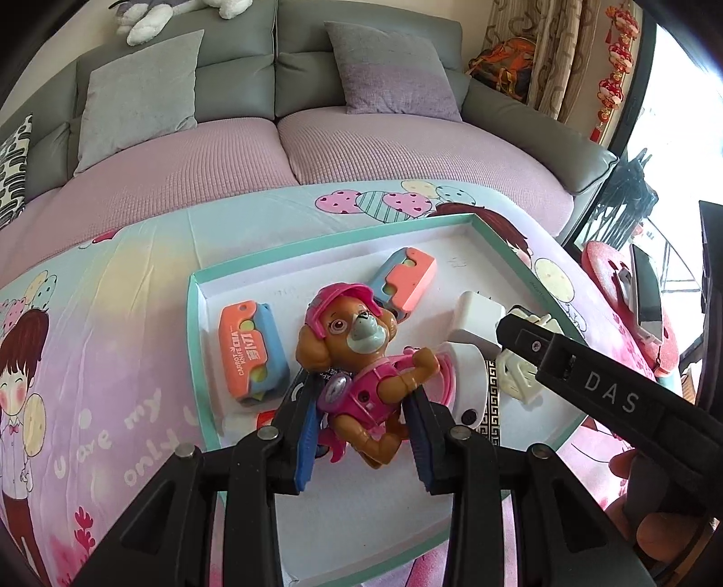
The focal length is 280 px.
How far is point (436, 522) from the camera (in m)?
0.133
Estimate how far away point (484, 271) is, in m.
0.269
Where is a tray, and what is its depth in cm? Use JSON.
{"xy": [357, 522], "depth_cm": 13.1}
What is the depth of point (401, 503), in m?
0.140
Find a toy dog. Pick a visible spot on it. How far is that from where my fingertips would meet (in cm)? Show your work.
Where the fingertips would meet: at (359, 383), depth ~ 13.1 cm
Toy dog: at (345, 333), depth ~ 11.2 cm
Ahead = object depth - fingertip depth = 11.2 - 13.1 = -1.9 cm
Right of the fingertips ~ -0.6 cm
Down from the fingertips ~ -2.6 cm
Straight-line distance = sqrt(ahead**2 + right**2 + down**2) = sqrt((-1.9)**2 + (-0.6)**2 + (-2.6)**2) = 3.3 cm
